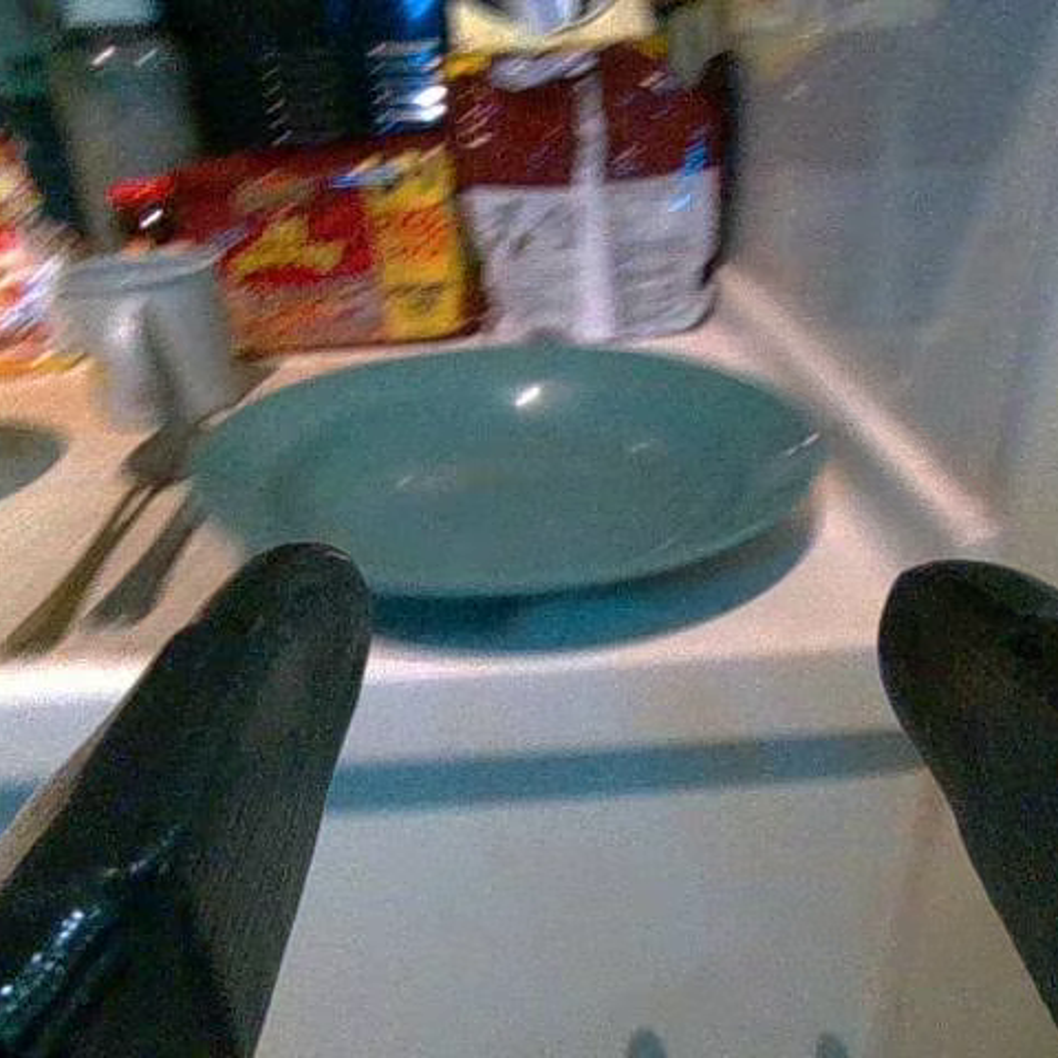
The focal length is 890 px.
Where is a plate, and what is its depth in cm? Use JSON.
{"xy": [514, 468], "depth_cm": 38.0}
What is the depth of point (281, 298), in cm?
56.5
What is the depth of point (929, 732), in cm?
9.4
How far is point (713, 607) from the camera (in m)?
0.29
